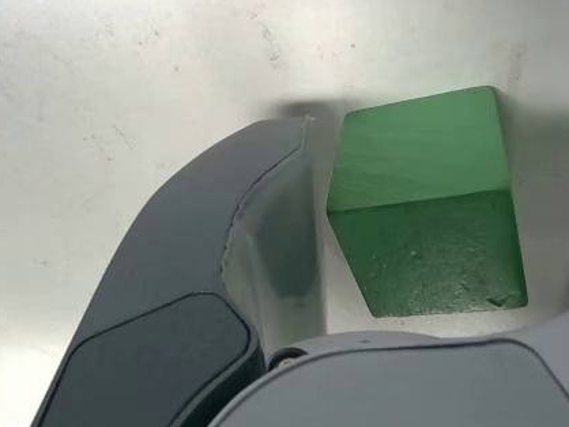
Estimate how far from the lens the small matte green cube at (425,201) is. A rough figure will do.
The camera is 11 centimeters from the small matte green cube at (425,201).
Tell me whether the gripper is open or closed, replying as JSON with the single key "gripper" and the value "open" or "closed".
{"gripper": "open"}
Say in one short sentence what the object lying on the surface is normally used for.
It is normally used for stacking and building.
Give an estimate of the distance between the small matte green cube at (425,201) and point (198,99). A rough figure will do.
Roughly 8 centimeters.
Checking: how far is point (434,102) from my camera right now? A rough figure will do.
The depth is 13 centimeters.
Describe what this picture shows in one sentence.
A green cube sits on a pale, slightly marked surface next to the dark grey finger of a gripper.
